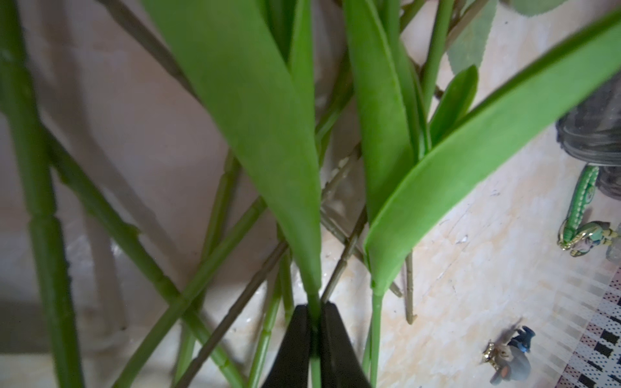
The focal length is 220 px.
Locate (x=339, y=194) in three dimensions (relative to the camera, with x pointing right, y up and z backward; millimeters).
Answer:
(13, -2, -112)

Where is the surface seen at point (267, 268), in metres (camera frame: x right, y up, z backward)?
(-0.021, -0.033, -0.100)

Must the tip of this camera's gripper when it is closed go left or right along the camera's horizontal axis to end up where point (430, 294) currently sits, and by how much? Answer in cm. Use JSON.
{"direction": "right", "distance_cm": 9.3}

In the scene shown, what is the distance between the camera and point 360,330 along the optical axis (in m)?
0.15

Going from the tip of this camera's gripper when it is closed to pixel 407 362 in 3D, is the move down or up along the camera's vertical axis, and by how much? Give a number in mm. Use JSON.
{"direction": "down", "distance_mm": 85}

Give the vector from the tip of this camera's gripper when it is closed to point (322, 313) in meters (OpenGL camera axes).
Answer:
(0.003, 0.005, 0.008)

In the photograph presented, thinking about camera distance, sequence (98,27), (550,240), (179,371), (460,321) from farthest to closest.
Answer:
(550,240) → (460,321) → (179,371) → (98,27)

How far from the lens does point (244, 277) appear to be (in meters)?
0.10

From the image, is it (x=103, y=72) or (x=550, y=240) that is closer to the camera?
(x=103, y=72)

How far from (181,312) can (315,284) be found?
0.05 m

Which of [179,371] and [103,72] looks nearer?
[103,72]

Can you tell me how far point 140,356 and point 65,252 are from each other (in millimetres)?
42

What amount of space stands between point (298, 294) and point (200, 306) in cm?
4.8

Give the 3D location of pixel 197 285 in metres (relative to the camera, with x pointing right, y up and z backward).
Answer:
(-0.043, -0.032, -0.080)

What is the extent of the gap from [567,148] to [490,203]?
0.10m

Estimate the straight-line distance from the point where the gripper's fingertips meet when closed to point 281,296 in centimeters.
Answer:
2.2

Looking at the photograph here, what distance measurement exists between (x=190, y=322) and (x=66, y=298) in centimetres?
3.8

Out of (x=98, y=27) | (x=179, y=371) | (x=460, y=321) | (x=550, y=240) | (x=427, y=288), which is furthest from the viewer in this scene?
(x=550, y=240)

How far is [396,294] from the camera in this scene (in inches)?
5.93

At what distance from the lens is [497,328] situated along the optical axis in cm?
25.4

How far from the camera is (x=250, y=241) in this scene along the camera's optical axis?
0.321ft

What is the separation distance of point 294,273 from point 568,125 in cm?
26.0

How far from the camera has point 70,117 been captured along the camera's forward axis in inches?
2.49

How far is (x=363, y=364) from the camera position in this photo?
15.6 cm

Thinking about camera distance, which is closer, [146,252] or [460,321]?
[146,252]

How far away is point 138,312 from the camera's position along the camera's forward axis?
0.277 ft

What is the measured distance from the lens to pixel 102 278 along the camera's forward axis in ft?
0.25
